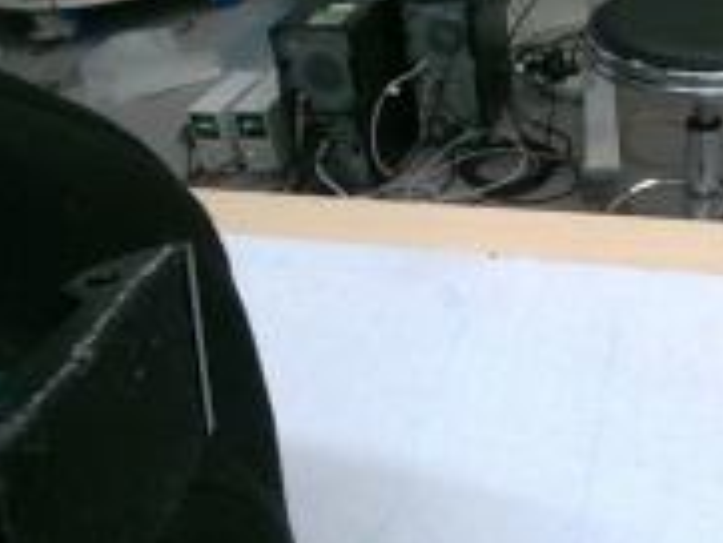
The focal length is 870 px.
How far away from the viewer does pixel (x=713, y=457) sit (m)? About 0.322m from the camera.
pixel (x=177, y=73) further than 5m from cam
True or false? False.
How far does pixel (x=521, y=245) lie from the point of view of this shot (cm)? That's 47.0cm.
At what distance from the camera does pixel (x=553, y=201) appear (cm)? 165.1cm, roughly.
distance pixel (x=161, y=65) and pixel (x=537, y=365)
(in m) 2.319m
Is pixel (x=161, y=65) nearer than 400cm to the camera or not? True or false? True.
